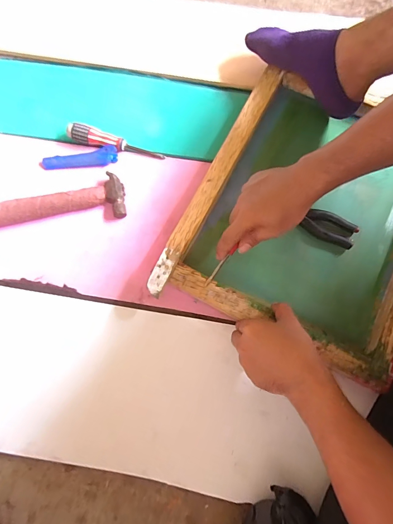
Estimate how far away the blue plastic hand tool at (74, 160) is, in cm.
57.0
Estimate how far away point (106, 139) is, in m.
0.557
